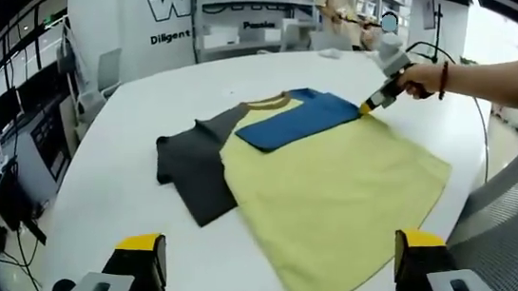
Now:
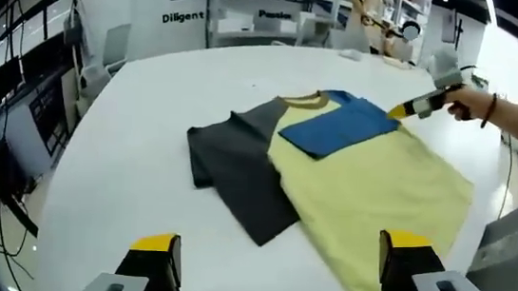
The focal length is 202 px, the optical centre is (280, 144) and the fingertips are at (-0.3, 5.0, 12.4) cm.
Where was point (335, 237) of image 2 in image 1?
[273, 222]
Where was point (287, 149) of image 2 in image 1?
[239, 147]
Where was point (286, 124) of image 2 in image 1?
[243, 125]
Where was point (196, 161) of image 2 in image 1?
[161, 166]
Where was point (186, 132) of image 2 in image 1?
[156, 141]
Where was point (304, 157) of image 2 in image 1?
[254, 152]
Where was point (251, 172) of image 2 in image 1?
[208, 172]
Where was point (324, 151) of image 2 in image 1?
[274, 145]
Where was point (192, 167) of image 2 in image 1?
[158, 173]
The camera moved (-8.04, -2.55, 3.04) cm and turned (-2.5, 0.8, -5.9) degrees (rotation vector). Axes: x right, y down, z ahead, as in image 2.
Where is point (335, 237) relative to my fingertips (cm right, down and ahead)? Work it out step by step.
Match in image 1: (273, 222)
Lens distortion: too large to triangulate
Depth ≈ 19.9 cm
Right of the camera ≈ 6.1 cm
Down from the camera ≈ 10.2 cm
Offset = (right, down, depth) − fingertips = (6.1, 10.2, 19.9) − (-0.3, 5.0, 12.4) = (6.4, 5.2, 7.5) cm
If I closed now, would that point be between the fingertips? no
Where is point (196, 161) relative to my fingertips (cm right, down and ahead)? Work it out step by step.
Match in image 1: (161, 166)
Lens distortion: too large to triangulate
Depth ≈ 26.4 cm
Right of the camera ≈ -11.7 cm
Down from the camera ≈ 2.3 cm
Offset = (right, down, depth) − fingertips = (-11.7, 2.3, 26.4) − (-0.3, 5.0, 12.4) = (-11.4, -2.7, 14.0) cm
If I closed now, would that point be between the fingertips? no
